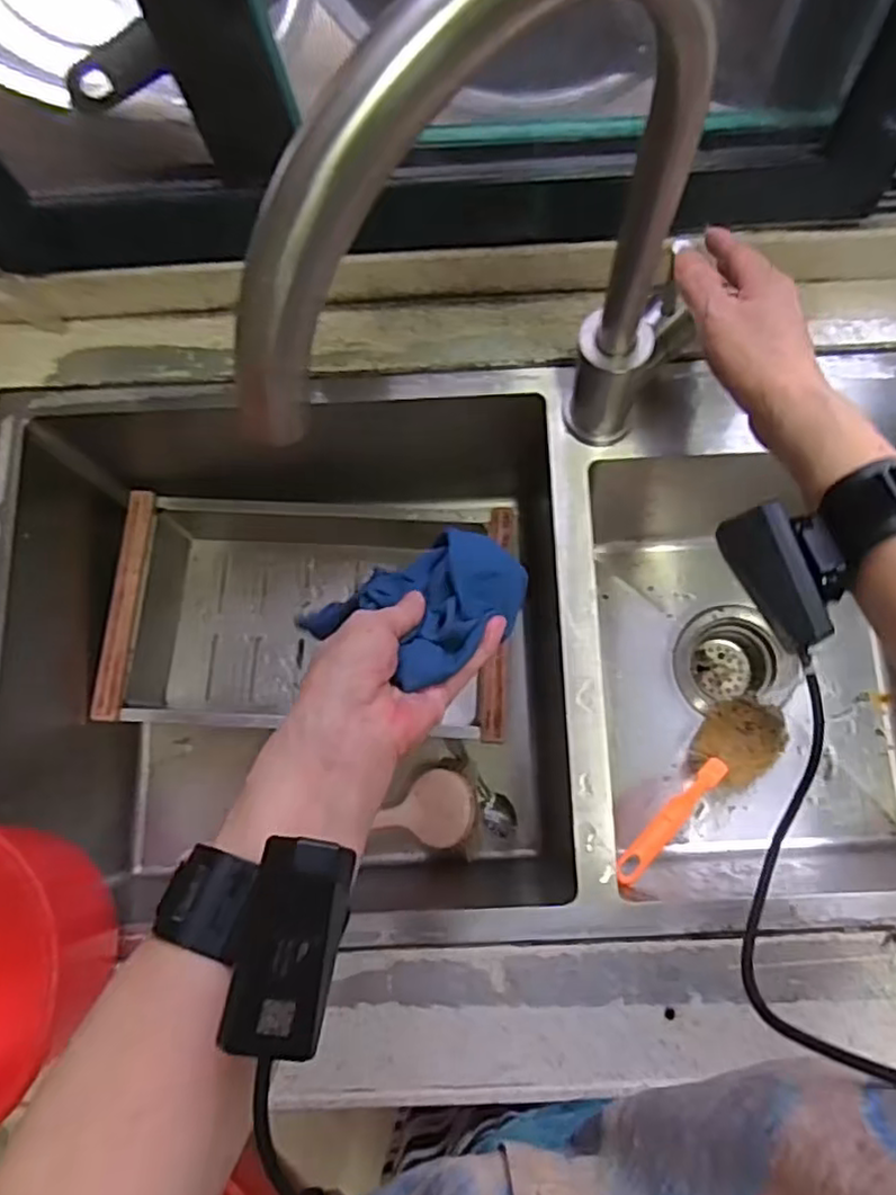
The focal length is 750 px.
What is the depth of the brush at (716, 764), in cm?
61.0
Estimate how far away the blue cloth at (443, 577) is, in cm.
42.0
